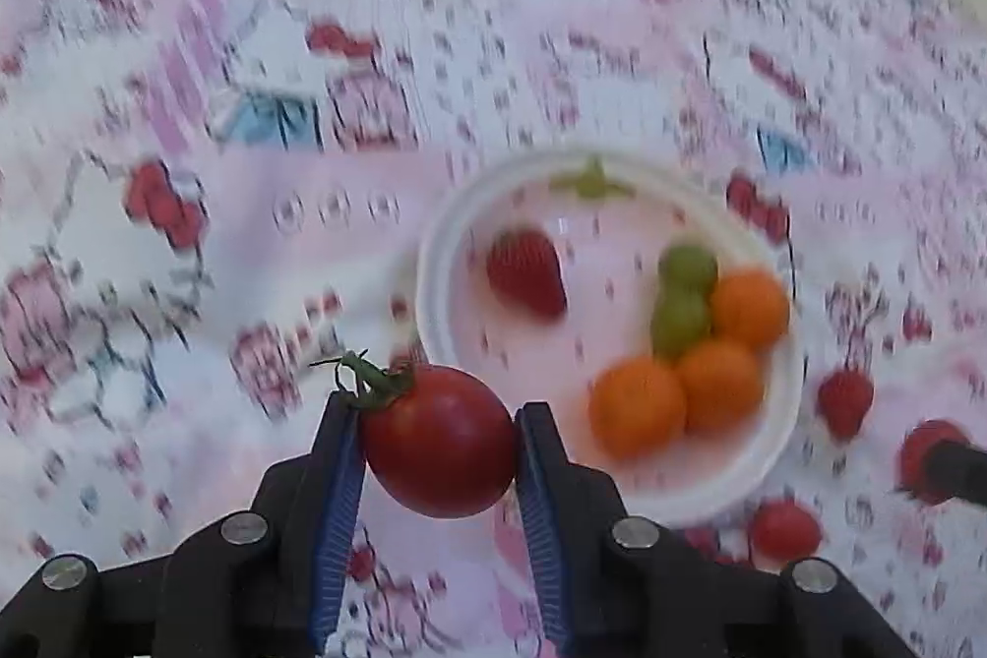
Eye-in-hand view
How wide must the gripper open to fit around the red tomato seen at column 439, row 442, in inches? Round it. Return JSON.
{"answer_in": 1}

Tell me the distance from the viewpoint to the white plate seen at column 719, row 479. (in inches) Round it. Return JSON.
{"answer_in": 9}

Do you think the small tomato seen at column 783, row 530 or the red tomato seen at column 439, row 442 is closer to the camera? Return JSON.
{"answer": "red tomato"}

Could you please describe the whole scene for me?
A black gripper with blue ridged pads is holding a red tomato with a green stem above a cloth printed with pink and white cartoon characters. Beyond it is a round, white-rimmed plate holding a strawberry and some orange and green round items. More red items lie on the cloth to the right of the plate, and a dark object reaches in from the right edge by one of them.

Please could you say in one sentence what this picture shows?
The picture shows a robotic-style gripper holding up a tomato near a plate of colourful produce on a cartoon-print cloth.

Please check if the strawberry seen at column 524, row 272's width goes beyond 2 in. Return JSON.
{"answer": false}

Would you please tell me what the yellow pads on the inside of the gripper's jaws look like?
The pads on the inside of the jaws are actually blue, and they have a ridged surface.

